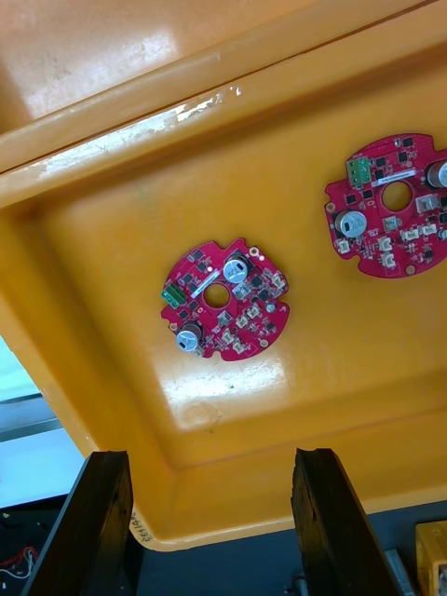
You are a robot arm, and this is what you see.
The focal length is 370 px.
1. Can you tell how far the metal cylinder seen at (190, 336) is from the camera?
about 10 in
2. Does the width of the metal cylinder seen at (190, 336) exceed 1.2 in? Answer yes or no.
no
